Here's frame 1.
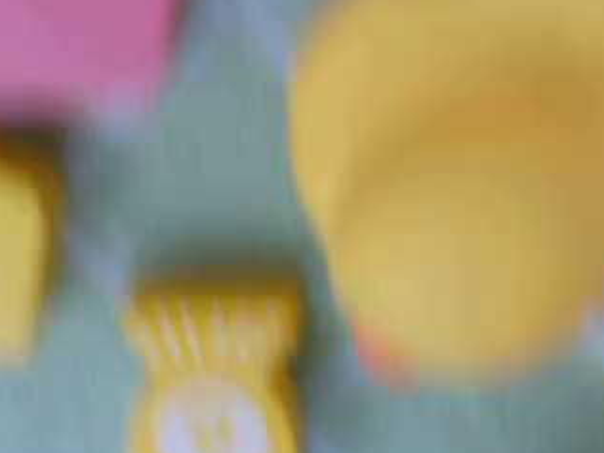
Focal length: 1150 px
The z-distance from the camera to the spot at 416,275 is 0.12 metres.
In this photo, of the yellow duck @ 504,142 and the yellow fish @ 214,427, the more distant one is the yellow fish.
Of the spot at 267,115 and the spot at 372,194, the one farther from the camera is the spot at 267,115.
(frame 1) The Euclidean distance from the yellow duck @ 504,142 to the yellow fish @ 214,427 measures 0.06 metres.
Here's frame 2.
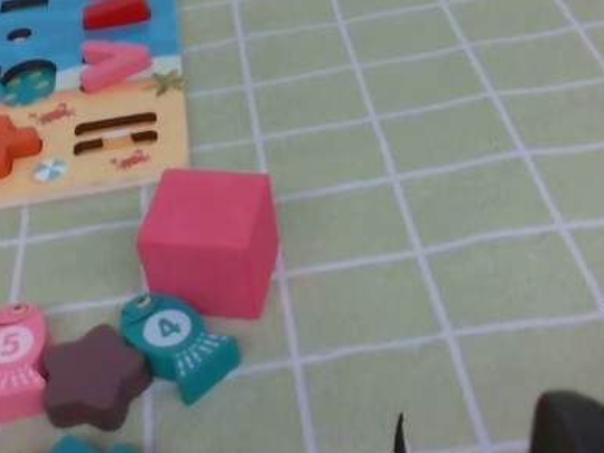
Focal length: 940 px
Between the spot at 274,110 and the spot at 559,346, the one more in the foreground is the spot at 559,346.
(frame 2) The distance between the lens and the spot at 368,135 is 0.40 metres.
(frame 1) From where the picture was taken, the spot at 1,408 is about 0.17 metres away.
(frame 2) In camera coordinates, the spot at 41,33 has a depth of 0.48 metres.
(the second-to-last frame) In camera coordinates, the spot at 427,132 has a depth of 0.12 metres.
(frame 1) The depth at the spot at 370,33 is 0.13 metres.
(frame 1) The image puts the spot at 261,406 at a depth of 0.15 metres.
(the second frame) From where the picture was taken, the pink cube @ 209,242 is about 0.31 metres away.
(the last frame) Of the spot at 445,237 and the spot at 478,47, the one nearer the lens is the spot at 445,237.
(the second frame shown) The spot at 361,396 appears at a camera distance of 0.30 metres.
